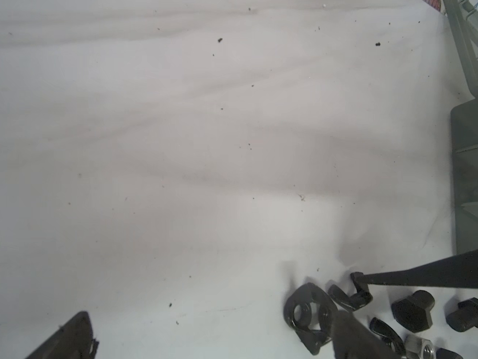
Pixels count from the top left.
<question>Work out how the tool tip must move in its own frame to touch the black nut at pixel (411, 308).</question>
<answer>0.166m to the right, then 0.089m down, then 0.077m forward</answer>
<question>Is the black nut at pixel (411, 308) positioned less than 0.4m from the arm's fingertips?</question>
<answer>yes</answer>
